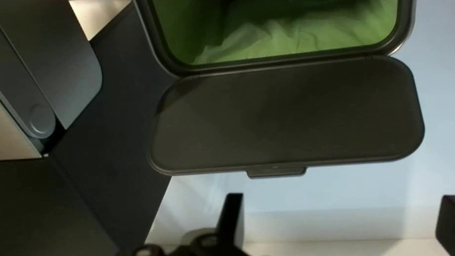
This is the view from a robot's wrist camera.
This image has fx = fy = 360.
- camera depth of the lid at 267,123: 12.1 inches
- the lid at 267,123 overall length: 9.0 inches
